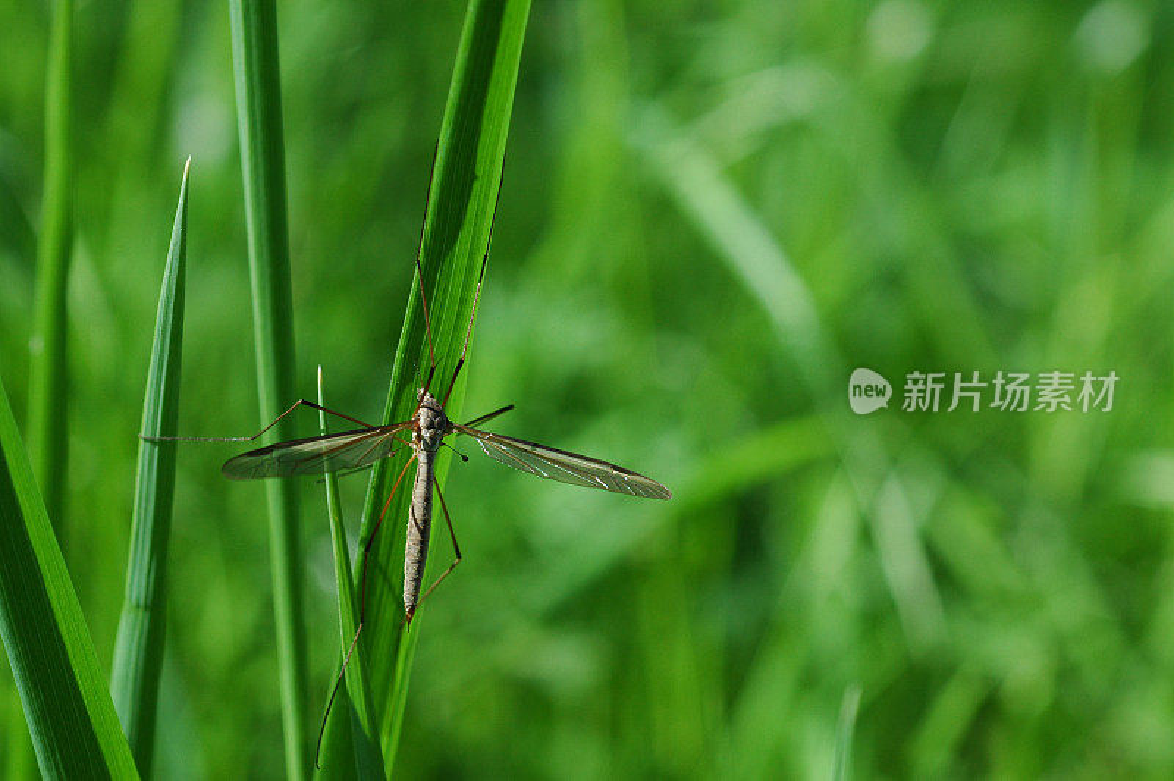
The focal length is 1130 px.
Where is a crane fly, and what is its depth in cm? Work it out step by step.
Pixel: (424, 458)
Edge pixels: (226, 476), (662, 485)
Apparent size = √((662 − 226)² + (485 − 476)²) = 436 px
True size ≈ 4.5 cm
Distance = focal length × true size ÷ apparent size = 1130 × 4.5 ÷ 436 = 11.7 cm
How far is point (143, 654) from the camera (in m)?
0.10
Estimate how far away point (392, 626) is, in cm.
10.4
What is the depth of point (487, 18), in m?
0.09
